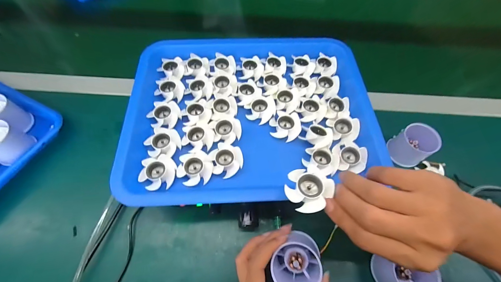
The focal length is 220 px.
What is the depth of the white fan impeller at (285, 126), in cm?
31.5
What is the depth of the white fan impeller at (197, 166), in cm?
28.3
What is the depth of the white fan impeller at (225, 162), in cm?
28.8
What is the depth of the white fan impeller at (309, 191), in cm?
21.4
